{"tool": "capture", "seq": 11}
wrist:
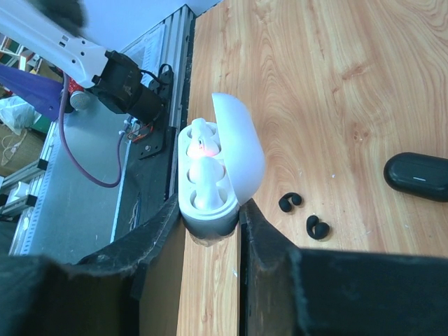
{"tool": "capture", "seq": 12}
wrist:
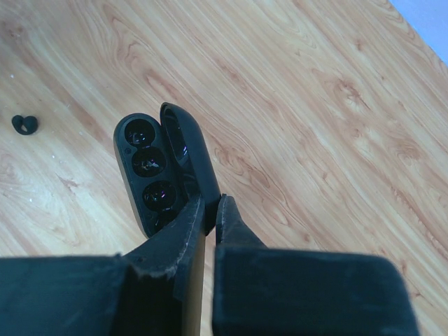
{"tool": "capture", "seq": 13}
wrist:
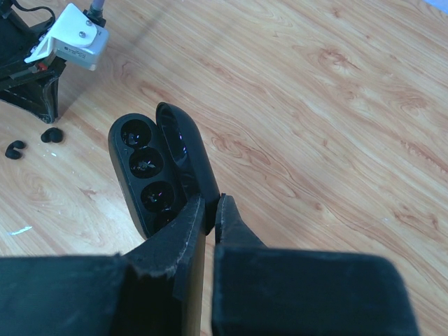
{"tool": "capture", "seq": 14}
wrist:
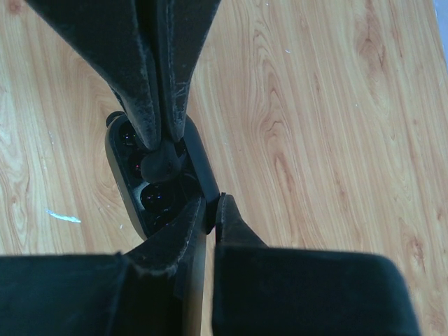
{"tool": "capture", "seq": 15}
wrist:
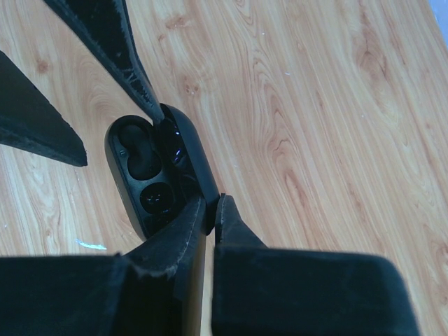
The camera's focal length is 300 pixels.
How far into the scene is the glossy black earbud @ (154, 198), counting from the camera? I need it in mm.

140 mm

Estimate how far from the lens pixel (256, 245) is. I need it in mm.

81 mm

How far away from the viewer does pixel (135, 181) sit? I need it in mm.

138 mm

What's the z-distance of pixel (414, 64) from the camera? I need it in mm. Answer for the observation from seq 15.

467 mm

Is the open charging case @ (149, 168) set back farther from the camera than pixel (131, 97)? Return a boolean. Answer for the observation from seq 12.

false

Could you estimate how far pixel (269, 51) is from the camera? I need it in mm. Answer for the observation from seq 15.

410 mm

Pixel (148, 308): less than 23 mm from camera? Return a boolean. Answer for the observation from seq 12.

false

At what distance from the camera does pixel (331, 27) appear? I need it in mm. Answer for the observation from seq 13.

426 mm

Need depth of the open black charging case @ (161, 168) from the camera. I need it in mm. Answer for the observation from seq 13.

142 mm

